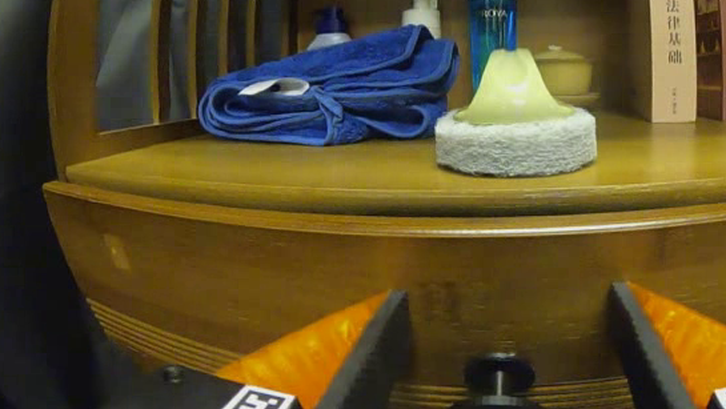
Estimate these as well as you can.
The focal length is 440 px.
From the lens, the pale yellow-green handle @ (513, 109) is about 18 centimetres away.
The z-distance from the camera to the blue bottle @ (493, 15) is 40 centimetres.
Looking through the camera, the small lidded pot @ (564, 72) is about 37 centimetres away.
